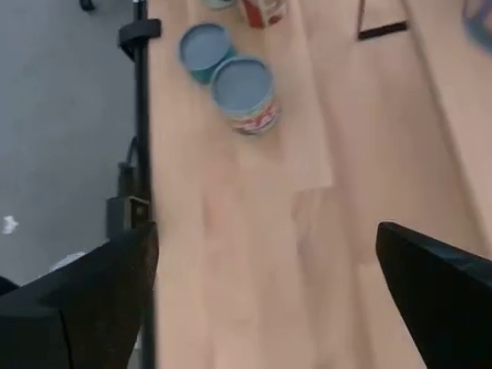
* **tool-frame move to the can at (x=243, y=82):** left by 1 centimetre, up by 2 centimetres, forward by 26 centimetres
* **Gripper-view vertical move to the red-and-white label at (x=262, y=6):** up
* **the red-and-white label at (x=262, y=6) depth along approach from the fingertips:** 34 centimetres
